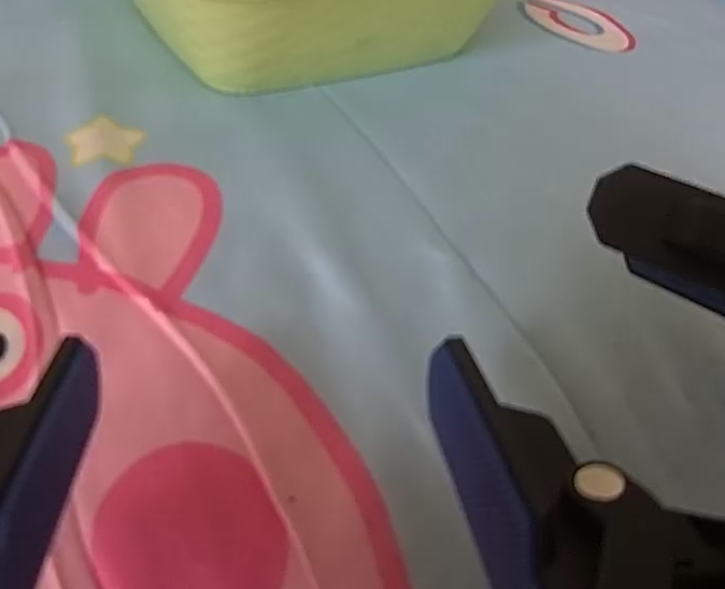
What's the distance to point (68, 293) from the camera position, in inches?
6.5
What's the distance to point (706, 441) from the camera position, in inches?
6.8
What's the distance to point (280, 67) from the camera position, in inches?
9.3
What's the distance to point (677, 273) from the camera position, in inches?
5.0
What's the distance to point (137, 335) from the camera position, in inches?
6.4
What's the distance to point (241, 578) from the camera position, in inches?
5.1
